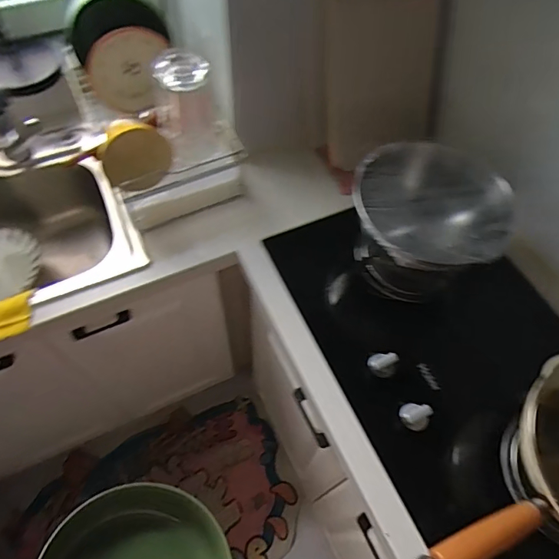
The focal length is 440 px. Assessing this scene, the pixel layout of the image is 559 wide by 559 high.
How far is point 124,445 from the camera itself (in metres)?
1.38

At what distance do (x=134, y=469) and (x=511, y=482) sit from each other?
108.4 centimetres

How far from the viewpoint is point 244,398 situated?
1483 millimetres

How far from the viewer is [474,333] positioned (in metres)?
0.79

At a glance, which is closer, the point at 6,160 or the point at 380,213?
the point at 380,213

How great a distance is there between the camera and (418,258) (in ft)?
2.11

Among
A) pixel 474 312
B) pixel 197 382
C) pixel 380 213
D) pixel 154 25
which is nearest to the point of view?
pixel 380 213

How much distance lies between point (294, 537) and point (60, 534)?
3.413 ft

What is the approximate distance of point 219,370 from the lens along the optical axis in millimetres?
1334

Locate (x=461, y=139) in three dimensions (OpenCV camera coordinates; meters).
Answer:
(0.362, -0.280, 0.880)

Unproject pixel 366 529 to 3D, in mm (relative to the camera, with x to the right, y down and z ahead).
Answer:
(133, 381, 672)

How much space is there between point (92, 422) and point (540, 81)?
4.252ft

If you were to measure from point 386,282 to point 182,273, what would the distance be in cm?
38.0

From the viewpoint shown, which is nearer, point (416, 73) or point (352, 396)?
point (416, 73)

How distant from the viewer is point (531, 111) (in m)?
0.76

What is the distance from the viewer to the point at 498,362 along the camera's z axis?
77.3cm

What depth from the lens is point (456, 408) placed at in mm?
790

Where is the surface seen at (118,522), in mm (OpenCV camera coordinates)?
(-160, 242, 438)

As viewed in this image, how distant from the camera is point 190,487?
1334 millimetres

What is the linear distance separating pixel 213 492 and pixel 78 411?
48.3cm

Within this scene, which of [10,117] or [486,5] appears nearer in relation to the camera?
[486,5]

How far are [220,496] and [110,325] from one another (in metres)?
0.76

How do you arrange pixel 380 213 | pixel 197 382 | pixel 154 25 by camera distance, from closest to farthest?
pixel 380 213 < pixel 154 25 < pixel 197 382
